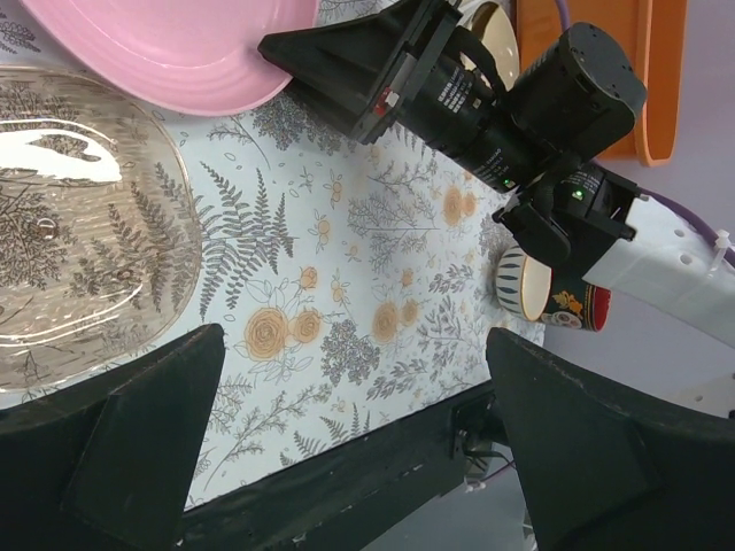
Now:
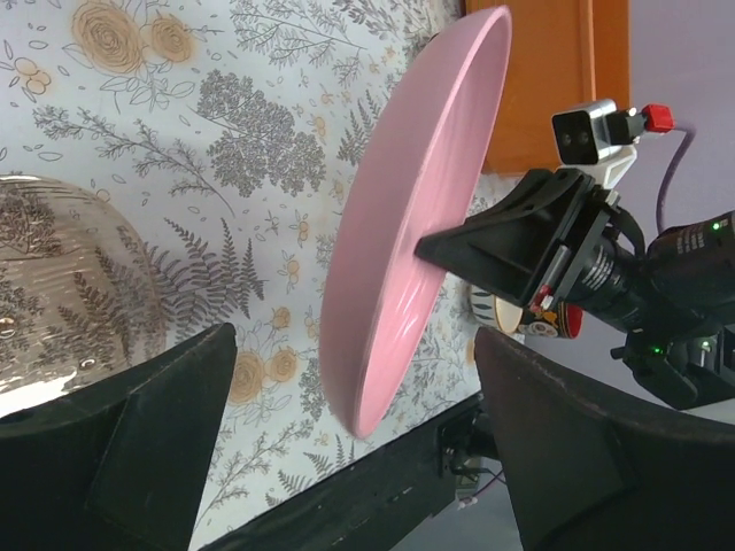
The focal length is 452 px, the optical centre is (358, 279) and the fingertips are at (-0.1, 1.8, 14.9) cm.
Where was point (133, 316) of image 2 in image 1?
[164, 257]
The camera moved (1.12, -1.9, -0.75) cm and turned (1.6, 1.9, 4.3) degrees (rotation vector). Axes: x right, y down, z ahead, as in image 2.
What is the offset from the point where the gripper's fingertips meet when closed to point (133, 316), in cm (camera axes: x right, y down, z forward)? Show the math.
Match in image 1: (164, 257)
Lens distortion: small
With the camera's turn undone = (164, 257) rotated by (-1.6, -1.9, -4.3) degrees = (145, 285)
Shift in y = 285 - 316 = -31 px
Pixels from centre = 285 - 279 = 6 px
Depth = (focal length * move down - pixels from centre * move ahead) / shift = (452 * (-1.9) - 6 * (-0.75)) / (-31) = (-858.8 - (-4.5)) / (-31) = -854.3 / (-31) = 27.6 cm
Right of the camera = (x - centre x) * depth / focal length = (133 - 358) * 27.6 / 452 = -13.7 cm
Down from the camera = (y - centre y) * depth / focal length = (316 - 279) * 27.6 / 452 = 2.3 cm
From the fingertips = (right, down, depth) - fingertips = (-13.7, 2.3, 27.6) - (-0.1, 1.8, 14.9) = (-13.6, 0.5, 12.7) cm
Between the fingers? no
